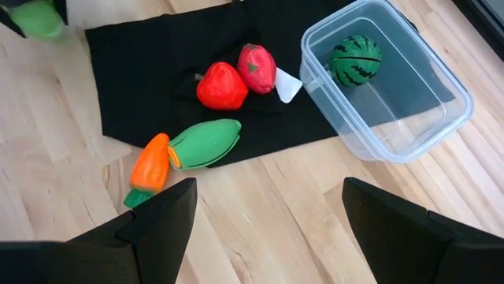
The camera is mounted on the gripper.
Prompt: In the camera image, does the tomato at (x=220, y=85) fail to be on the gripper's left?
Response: no

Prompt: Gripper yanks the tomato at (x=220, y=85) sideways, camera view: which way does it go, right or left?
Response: right

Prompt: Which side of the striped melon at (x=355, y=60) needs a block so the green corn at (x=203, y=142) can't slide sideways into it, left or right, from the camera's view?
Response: left

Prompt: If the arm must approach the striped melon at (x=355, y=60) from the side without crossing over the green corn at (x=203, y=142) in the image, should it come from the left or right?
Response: right

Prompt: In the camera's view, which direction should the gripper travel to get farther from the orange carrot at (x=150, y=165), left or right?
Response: right

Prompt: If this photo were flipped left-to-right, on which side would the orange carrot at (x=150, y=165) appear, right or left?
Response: right

